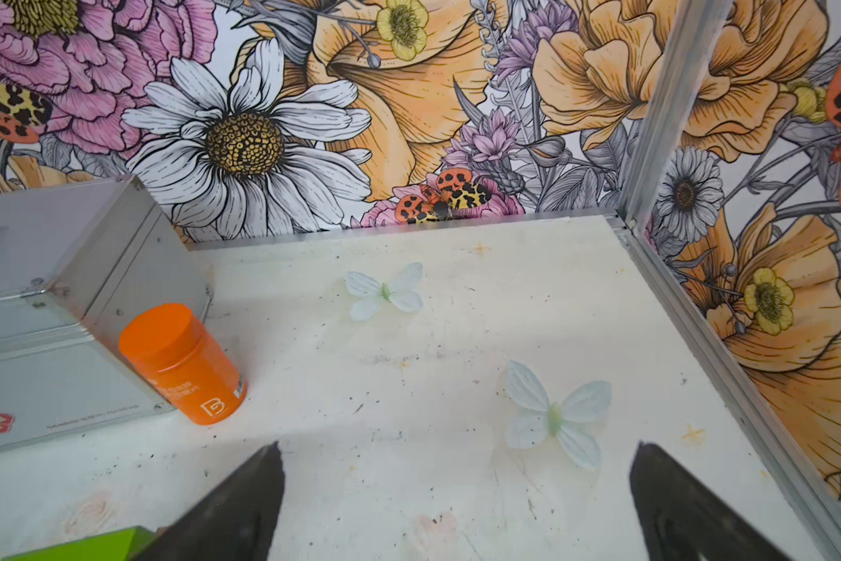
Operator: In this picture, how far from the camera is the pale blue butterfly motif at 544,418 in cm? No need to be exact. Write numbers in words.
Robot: Thirty-four centimetres.
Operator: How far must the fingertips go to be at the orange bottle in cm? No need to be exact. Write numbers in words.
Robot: Twenty-eight centimetres.
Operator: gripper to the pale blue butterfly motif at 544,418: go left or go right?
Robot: Right.
